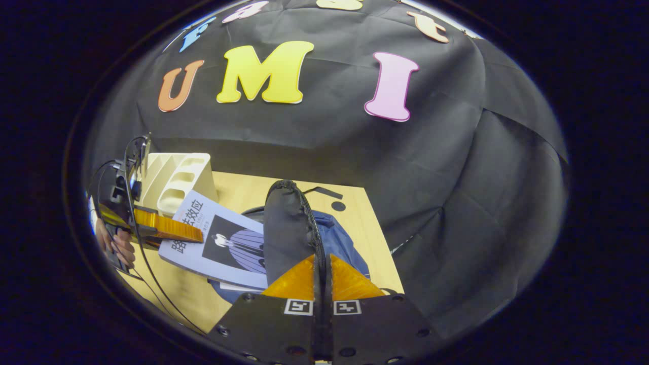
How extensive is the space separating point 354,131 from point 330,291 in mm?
576

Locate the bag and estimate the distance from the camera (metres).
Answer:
(339, 243), 0.431 metres

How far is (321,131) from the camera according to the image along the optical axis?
549 millimetres

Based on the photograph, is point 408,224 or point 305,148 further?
point 408,224

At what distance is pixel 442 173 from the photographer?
1.987 ft

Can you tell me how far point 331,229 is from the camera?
471mm

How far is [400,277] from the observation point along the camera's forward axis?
856 mm

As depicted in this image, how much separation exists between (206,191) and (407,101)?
766 mm

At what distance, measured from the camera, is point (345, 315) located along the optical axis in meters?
0.06

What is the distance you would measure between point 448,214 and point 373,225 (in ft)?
1.47

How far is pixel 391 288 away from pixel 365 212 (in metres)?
0.34

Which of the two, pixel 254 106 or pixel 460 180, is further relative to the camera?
pixel 460 180

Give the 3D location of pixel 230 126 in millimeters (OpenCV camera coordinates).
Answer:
(-360, -323, 535)

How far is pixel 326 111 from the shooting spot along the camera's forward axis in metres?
0.50

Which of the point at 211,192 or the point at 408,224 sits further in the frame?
the point at 408,224

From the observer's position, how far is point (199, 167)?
0.42 meters

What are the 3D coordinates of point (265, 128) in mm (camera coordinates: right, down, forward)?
(-206, -294, 546)

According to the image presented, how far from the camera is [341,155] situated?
619mm

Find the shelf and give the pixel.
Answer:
(177,177)
